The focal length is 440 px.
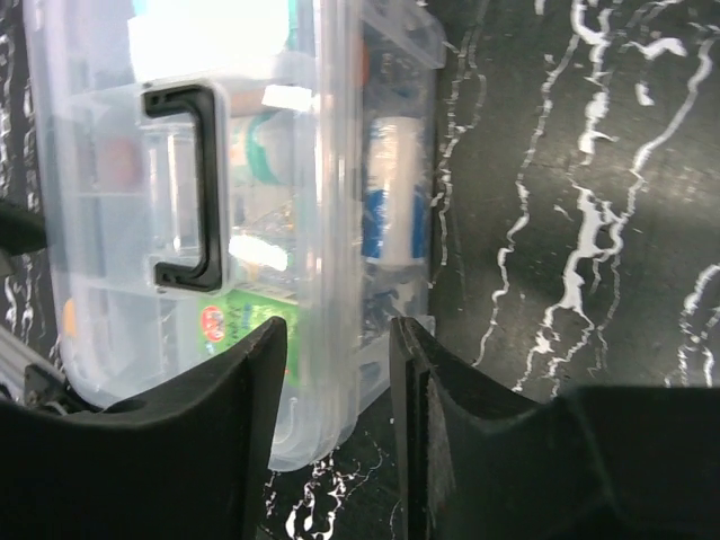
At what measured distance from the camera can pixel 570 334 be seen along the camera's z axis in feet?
0.767

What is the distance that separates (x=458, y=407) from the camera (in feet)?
0.232

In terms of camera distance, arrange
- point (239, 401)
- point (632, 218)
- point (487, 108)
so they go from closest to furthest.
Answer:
point (239, 401), point (632, 218), point (487, 108)

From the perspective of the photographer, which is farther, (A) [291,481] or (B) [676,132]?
(A) [291,481]

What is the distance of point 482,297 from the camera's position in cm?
25.5

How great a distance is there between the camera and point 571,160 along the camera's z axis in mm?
224

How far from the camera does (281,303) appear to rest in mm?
166

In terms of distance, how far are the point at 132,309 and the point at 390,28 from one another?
6.76 inches

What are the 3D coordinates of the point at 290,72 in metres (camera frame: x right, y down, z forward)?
(-0.024, -0.068, 0.154)

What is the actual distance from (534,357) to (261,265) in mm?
162

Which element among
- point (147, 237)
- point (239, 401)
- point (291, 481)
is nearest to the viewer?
point (239, 401)

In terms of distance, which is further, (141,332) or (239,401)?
(141,332)

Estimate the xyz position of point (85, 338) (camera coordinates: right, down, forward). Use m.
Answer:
(-0.142, 0.035, 0.226)

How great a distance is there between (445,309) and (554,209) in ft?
0.273

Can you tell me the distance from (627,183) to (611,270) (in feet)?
0.141

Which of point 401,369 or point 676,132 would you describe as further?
point 676,132

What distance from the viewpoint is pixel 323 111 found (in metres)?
0.147

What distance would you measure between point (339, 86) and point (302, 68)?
0.014m

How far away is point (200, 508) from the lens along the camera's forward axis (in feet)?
0.224

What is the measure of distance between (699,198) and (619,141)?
44mm

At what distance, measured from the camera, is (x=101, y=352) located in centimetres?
22.0

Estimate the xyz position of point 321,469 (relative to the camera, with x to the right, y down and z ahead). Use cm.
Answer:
(-2.9, 15.0, 33.1)

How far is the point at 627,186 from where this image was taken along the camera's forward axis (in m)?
0.213
